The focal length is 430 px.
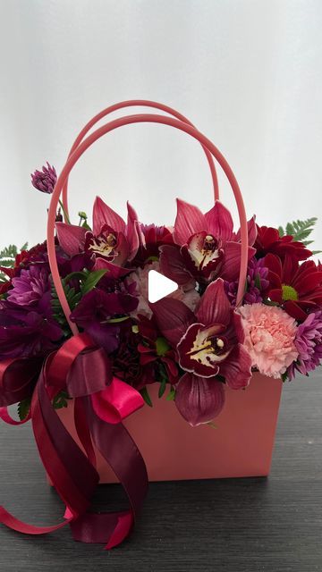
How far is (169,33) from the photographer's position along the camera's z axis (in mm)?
1144

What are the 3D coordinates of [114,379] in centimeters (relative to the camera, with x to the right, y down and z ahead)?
(-5, 10, 48)

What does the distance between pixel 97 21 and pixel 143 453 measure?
1.08 m

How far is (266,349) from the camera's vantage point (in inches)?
18.4

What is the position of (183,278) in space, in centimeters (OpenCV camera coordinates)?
(3, -1, 52)

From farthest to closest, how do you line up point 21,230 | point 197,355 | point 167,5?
point 21,230
point 167,5
point 197,355

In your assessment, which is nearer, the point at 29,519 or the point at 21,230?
the point at 29,519

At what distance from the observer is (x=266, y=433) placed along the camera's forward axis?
22.3 inches

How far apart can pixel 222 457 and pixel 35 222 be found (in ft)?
3.37

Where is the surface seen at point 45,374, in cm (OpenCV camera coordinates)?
(-12, 9, 47)

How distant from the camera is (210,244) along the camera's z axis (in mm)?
505

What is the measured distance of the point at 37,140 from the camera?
126cm

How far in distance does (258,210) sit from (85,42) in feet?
2.23

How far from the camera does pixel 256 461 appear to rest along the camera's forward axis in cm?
58

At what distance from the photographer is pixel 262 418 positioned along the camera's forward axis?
1.82 feet

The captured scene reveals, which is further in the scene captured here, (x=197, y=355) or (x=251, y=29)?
(x=251, y=29)

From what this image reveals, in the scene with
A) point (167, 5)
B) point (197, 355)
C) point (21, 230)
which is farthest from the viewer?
point (21, 230)

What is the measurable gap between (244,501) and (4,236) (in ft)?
3.65

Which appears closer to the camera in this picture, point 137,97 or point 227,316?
point 227,316

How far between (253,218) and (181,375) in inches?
8.5

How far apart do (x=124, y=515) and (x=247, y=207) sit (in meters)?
1.03

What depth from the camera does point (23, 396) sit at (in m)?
0.50

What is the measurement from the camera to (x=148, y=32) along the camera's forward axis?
1.15 metres
